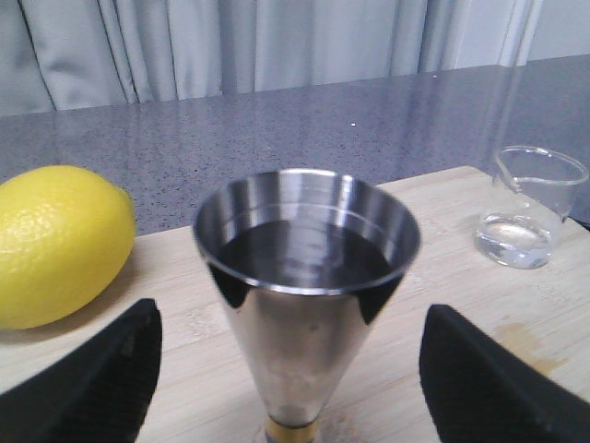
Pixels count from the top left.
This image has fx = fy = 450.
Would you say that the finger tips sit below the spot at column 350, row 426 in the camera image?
no
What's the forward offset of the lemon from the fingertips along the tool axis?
roughly 8.8 cm
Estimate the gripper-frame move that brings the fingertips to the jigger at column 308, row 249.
0.4 cm to the right, 2.2 cm up, 0.3 cm forward
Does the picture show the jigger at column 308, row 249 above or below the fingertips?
above
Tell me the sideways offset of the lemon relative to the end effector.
9.8 cm to the left
